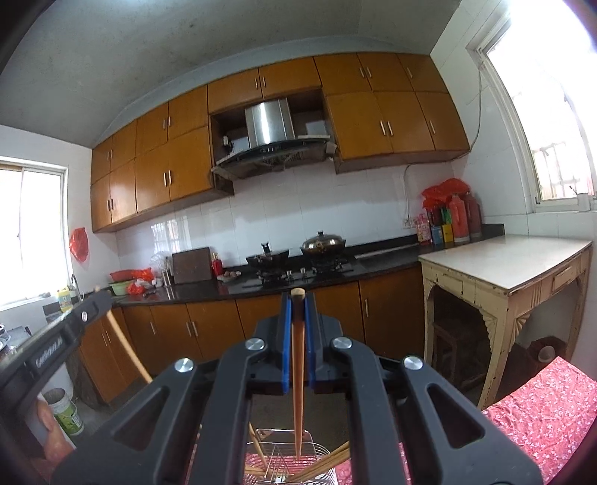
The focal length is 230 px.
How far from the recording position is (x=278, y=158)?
1.491 meters

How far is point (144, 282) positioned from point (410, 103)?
2.704 m

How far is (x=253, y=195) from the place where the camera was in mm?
1822

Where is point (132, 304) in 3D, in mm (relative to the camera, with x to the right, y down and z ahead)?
(-1285, 473, 1399)

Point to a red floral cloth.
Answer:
(541,410)

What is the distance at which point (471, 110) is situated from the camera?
3.627 ft

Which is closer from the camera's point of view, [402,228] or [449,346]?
[449,346]

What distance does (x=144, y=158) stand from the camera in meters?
1.525

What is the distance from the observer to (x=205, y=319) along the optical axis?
1.336 metres

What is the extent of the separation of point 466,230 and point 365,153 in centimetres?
91.6

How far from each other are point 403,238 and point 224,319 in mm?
1456

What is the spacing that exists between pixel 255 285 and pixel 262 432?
1173 millimetres

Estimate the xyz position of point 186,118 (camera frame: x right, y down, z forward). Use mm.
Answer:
(-883, -995, 1468)

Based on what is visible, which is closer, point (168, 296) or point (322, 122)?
point (168, 296)

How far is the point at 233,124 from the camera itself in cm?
171.1

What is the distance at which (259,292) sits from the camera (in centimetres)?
128.9

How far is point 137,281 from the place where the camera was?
5.737 feet

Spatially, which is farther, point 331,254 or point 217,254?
point 217,254

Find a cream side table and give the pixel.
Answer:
(504,269)
